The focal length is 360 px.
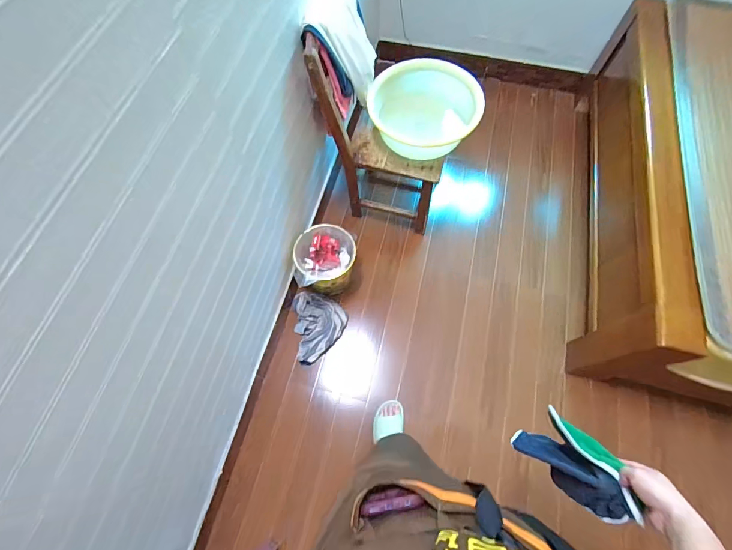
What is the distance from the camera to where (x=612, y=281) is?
115.0 cm

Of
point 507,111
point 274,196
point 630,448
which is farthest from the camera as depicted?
point 507,111

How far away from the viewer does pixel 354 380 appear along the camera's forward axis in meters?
1.339

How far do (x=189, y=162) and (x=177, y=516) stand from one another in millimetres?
852

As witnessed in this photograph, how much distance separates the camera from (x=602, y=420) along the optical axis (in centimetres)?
127.7

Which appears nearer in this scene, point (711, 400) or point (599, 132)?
point (711, 400)

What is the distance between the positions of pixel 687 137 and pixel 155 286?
1.536 m

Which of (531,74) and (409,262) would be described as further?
(531,74)

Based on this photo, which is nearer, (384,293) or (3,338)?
(3,338)

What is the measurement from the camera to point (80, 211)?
0.466 meters

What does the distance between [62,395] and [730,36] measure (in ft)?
6.887

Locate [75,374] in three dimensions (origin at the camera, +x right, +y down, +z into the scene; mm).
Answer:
(-420, 143, 517)

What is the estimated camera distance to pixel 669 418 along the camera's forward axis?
1.271 meters

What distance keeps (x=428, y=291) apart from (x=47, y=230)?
3.954 feet

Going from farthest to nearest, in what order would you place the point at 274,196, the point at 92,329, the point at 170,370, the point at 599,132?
the point at 599,132, the point at 274,196, the point at 170,370, the point at 92,329

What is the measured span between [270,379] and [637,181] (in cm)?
141.1

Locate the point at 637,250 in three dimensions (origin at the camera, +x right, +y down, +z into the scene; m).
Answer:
(0.810, -0.072, 1.067)

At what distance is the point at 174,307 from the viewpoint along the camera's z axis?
70.3 centimetres

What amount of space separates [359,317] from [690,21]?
5.287 ft

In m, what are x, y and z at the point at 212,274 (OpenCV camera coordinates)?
(-0.349, -0.001, 0.813)

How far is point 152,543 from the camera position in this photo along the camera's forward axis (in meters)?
0.804

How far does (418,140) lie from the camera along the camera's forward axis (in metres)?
1.346

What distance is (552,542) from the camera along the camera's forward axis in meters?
0.401
